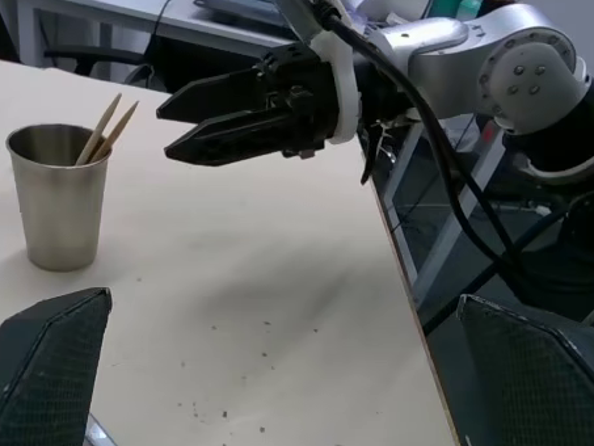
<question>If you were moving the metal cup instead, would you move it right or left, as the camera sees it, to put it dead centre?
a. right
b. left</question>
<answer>a. right</answer>
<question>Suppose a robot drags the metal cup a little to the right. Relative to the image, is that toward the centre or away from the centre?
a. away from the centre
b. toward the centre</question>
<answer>b. toward the centre</answer>
